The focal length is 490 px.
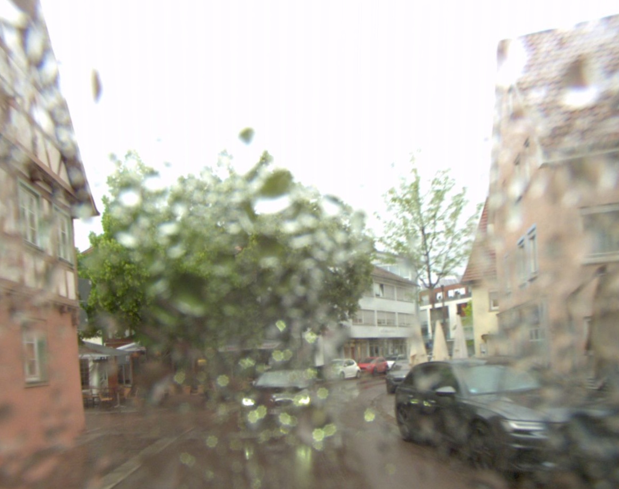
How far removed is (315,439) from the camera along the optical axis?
965 centimetres

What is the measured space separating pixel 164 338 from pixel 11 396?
12.7 meters

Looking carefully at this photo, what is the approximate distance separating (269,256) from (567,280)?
13.1 metres

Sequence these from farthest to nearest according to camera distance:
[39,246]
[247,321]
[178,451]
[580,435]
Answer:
[247,321]
[39,246]
[178,451]
[580,435]

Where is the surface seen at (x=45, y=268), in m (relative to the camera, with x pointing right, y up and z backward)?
(-5.36, -0.46, -9.62)

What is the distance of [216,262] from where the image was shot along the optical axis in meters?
21.4

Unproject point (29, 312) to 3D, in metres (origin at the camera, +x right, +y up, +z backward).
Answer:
(-5.28, -1.23, -8.73)

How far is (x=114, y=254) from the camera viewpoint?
1675 cm

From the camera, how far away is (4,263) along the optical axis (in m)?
7.98

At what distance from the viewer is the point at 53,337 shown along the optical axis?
969 centimetres

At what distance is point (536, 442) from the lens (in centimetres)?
520

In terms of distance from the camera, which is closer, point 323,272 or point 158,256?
point 158,256

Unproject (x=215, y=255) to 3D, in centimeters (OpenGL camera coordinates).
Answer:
(-424, -54, -2180)

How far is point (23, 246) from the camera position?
353 inches

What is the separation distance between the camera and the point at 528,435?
5247 millimetres

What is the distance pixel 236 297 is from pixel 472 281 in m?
15.7

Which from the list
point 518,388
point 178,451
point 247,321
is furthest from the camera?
point 247,321

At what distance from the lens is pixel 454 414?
6516mm

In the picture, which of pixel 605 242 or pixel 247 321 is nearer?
pixel 605 242

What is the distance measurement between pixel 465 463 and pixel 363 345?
40.2 metres

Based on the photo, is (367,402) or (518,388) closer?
(518,388)

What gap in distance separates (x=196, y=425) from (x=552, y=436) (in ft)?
31.8

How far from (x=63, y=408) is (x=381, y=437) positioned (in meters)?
6.90
